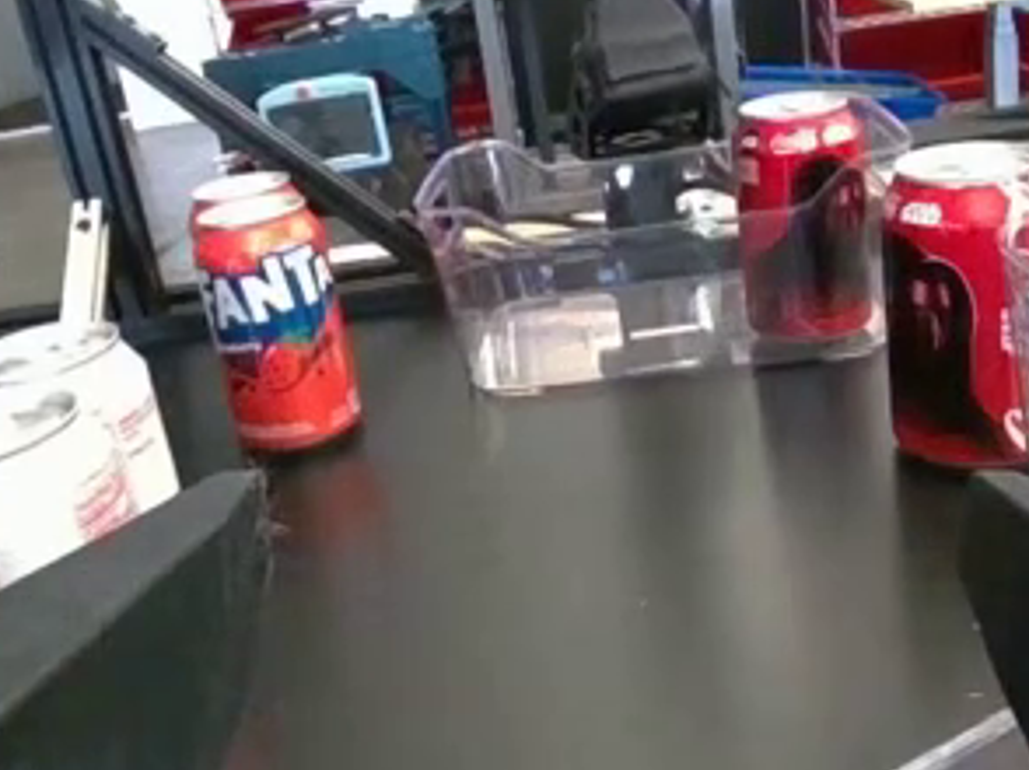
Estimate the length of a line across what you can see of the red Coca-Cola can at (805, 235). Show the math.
Real size ≈ 12.1 cm
Edges: (797, 92), (811, 337)
Apparent size = sqrt((811 - 797)^2 + (337 - 92)^2) = 245 px
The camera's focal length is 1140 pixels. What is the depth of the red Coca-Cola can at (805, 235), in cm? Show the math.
Depth = focal length * real size / apparent size = 1140 * 12.1 / 245 = 56.3 cm
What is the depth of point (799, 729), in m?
0.336
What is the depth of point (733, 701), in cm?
35.2
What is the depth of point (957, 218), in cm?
43.6
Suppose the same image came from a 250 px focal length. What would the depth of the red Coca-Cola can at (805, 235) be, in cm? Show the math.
Depth = focal length * real size / apparent size = 250 * 12.1 / 245 = 12.3 cm
